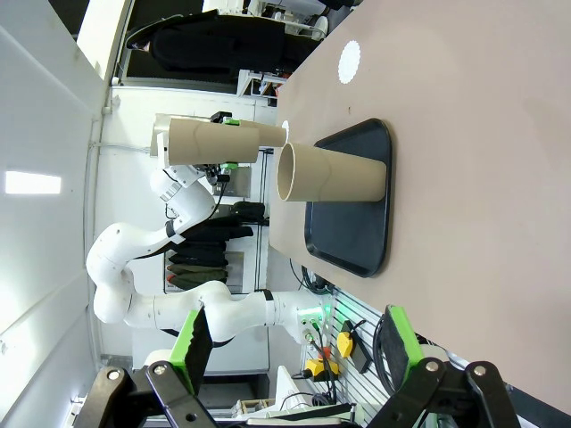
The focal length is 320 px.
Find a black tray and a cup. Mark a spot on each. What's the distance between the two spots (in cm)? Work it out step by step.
Black tray: at (345, 232), depth ≈ 61.4 cm
Cup: at (314, 174), depth ≈ 43.2 cm
Difference in the image plane ≈ 11.2 cm
Depth difference = 61.4 - 43.2 = 18.2 cm
Total distance = √(difference in the image plane² + depth difference²) = √(11.2² + 18.2²) = 21.4 cm
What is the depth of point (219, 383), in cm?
504.4
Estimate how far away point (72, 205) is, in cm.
317.6
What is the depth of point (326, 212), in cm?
70.2
